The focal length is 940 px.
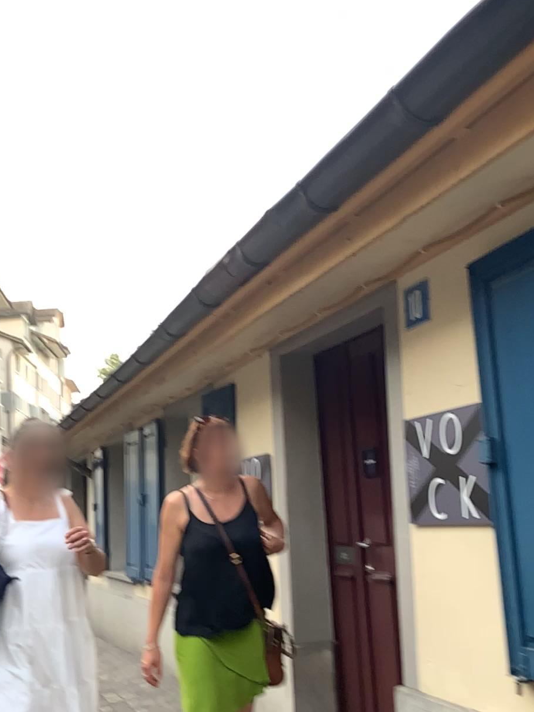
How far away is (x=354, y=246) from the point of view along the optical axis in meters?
3.17

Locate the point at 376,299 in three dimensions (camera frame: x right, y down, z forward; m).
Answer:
(0.45, -0.23, 3.84)

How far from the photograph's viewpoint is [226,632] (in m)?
3.58

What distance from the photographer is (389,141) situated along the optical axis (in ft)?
8.28

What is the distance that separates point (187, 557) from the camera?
3.66 meters

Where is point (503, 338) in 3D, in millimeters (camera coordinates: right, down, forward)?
(708, -52, 2775)

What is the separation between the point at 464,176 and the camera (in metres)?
2.48

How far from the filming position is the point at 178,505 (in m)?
3.77

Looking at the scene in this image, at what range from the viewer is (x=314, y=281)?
3.73 metres

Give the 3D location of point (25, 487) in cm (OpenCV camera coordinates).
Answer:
(-85, 46, 335)

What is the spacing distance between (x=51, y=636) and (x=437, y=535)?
1.37 meters

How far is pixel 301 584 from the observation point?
479cm

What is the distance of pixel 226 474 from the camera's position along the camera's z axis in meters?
3.74

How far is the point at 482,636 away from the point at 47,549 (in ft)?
4.89

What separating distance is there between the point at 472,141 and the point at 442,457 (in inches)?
46.4

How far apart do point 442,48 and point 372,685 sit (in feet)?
10.3
